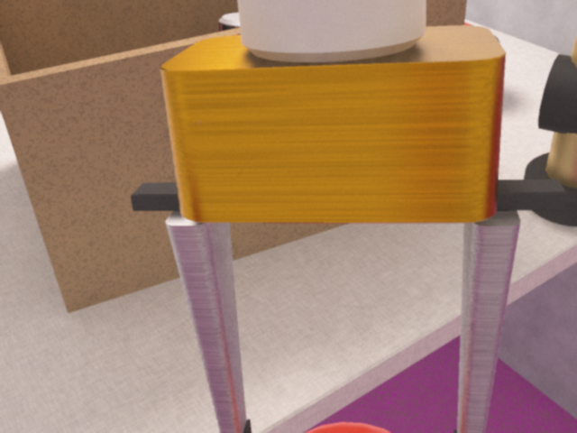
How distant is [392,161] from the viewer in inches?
7.07

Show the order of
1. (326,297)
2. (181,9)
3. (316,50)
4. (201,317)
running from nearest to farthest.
(316,50) < (201,317) < (326,297) < (181,9)

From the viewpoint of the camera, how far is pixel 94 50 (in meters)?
0.785

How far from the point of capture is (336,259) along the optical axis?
2.132 ft

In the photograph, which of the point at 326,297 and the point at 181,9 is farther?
the point at 181,9

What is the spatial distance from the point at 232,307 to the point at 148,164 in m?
0.342

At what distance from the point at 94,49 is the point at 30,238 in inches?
9.21

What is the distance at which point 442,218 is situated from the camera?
18.4cm

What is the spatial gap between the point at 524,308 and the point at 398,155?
1.175 metres

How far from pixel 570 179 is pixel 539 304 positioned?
0.625 m

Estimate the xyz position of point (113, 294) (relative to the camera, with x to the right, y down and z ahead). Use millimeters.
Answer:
(-158, 70, 618)

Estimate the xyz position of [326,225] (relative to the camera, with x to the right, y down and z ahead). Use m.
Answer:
(0.038, 0.009, 0.682)

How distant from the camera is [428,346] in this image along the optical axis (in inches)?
22.83

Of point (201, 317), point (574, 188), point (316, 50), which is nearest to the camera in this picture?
point (316, 50)

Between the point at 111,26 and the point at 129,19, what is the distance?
0.072ft

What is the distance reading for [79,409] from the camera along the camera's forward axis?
0.522 m

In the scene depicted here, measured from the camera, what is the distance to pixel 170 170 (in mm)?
574

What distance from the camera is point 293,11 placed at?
0.559ft

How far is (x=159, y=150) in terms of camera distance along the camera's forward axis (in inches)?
22.00

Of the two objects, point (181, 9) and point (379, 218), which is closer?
point (379, 218)

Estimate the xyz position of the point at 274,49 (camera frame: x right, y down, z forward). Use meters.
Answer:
(-0.004, -0.043, 0.177)

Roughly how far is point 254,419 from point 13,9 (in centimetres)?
50.6

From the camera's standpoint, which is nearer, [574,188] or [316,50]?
[316,50]
